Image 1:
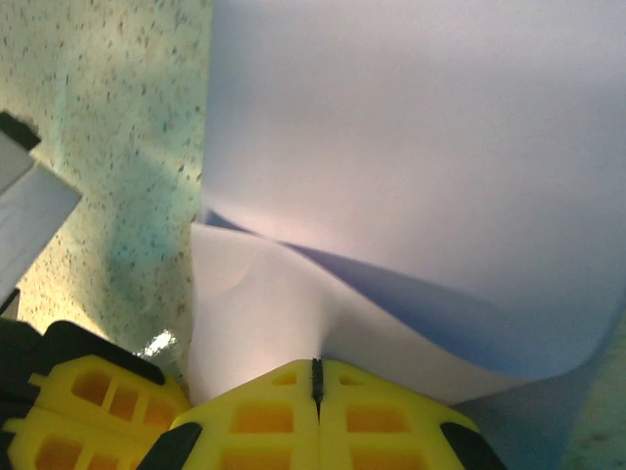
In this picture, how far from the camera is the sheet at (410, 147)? 7.6 centimetres
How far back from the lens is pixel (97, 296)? 16.7 centimetres
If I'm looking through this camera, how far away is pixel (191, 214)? 12.0 centimetres
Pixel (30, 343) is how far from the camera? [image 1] 10.3 centimetres
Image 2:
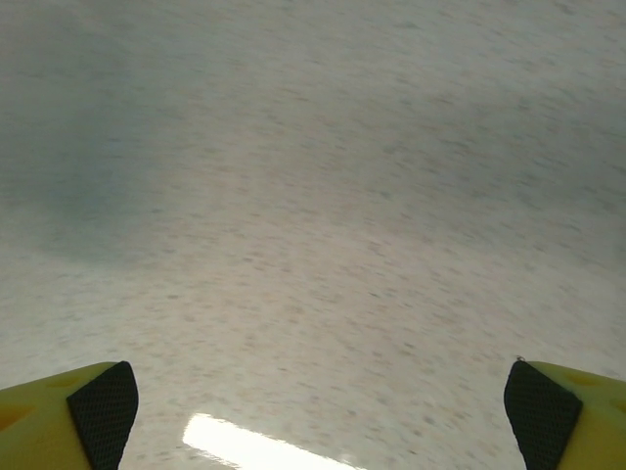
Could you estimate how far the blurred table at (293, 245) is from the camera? 27.7 centimetres
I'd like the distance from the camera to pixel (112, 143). 35.1 centimetres
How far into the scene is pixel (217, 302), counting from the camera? 28.8 centimetres
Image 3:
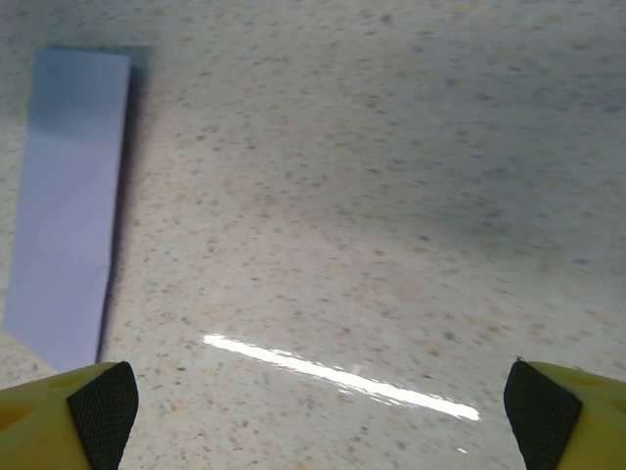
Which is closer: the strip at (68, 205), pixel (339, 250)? pixel (339, 250)
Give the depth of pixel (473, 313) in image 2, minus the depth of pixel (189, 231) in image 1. 11.0 centimetres
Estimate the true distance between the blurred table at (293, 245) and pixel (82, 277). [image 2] 20.0 centimetres
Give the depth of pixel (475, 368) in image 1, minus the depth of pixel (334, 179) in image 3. -11.0 centimetres
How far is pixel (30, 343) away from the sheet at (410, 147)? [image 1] 11.0 centimetres
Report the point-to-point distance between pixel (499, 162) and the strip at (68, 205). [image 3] 24.8 centimetres
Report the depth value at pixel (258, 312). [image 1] 10.7 centimetres
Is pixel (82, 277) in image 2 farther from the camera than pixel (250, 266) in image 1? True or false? true
